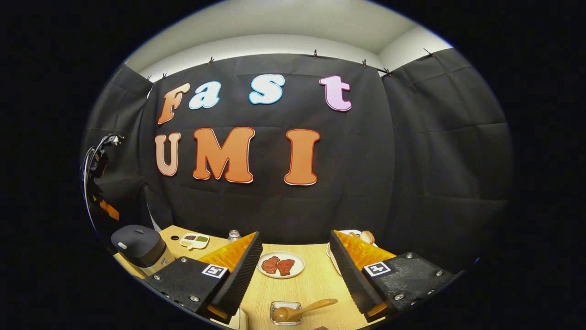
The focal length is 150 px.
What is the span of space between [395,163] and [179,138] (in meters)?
1.33

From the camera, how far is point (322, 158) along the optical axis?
29.66 inches

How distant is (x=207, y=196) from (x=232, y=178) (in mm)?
202

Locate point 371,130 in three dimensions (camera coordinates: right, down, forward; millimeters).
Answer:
(472, -256, 779)

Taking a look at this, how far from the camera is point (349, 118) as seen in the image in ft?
2.52

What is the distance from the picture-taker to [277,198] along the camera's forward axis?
73.7 centimetres

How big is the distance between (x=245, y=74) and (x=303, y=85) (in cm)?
36.8

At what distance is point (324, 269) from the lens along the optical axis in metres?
0.46

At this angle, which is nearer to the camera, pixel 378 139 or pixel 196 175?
pixel 196 175

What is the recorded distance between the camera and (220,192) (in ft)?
2.34

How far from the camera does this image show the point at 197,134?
0.67 m

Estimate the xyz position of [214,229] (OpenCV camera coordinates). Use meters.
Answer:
(-0.472, 0.415, 0.717)

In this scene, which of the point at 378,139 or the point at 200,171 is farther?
the point at 378,139

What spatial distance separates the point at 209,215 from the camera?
2.327 feet

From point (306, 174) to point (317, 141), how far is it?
0.674 feet

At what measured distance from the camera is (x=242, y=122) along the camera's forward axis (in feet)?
2.33

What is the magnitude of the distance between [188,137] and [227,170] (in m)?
0.33

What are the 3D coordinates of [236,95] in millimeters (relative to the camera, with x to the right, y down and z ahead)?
(-325, -464, 693)

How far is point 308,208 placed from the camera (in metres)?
0.75

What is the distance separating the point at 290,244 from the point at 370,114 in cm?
101.6
